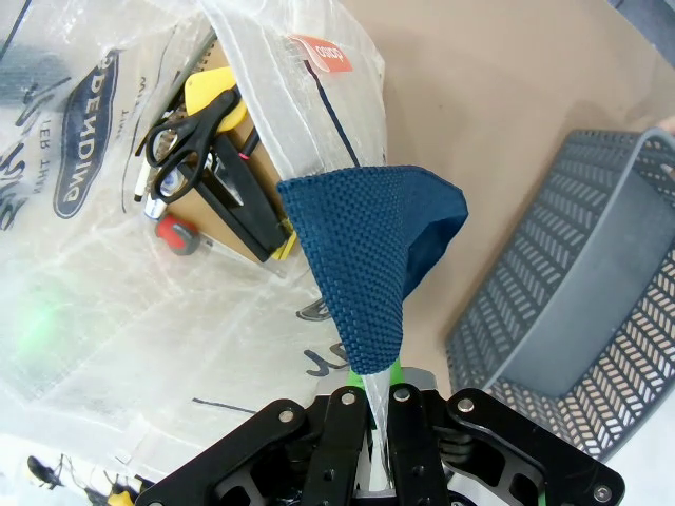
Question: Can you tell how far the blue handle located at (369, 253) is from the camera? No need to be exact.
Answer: Close to 0.09 meters.

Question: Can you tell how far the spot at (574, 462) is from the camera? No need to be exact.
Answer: Close to 0.07 meters.

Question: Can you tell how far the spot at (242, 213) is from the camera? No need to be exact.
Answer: Close to 0.34 meters.

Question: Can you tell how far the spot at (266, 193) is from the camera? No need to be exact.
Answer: Close to 0.33 meters.

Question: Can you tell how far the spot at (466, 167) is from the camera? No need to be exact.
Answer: Close to 0.34 meters.

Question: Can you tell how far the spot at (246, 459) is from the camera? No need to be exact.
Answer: Close to 0.08 meters.

